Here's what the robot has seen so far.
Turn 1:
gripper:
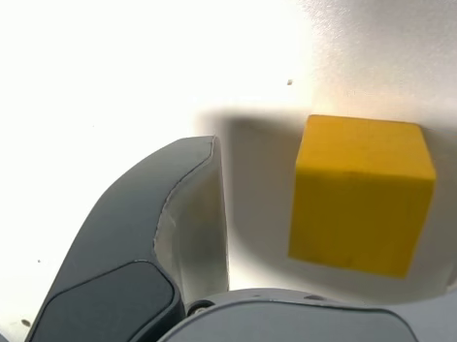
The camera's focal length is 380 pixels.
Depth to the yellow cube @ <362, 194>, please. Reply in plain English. It's about 11.5 cm away.
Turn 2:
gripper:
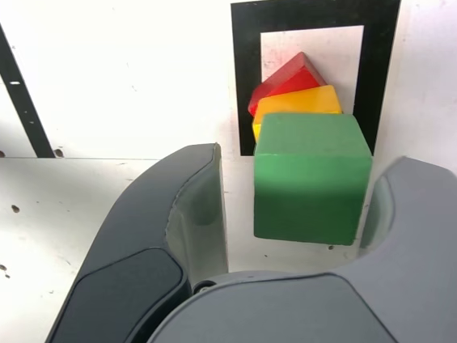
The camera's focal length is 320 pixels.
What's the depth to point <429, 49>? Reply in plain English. It's 19.2 cm away.
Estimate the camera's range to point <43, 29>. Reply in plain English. Its depth is about 22.1 cm.
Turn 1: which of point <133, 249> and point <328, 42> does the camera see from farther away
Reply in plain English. I think point <328, 42>.
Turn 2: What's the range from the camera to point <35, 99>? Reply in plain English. Estimated at 25.1 cm.
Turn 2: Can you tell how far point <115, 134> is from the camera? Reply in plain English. About 25.7 cm.
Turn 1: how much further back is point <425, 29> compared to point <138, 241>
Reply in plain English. Looks like 4.6 cm.
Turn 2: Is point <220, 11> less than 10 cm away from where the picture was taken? No
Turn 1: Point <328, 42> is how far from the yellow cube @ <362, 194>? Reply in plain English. 5.5 cm
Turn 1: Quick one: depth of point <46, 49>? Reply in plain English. Looks like 16.5 cm.
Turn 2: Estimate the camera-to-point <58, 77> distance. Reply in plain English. Roughly 23.9 cm.
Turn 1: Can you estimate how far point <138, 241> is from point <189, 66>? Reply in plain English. About 9.3 cm apart.
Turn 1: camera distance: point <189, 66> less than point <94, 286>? No
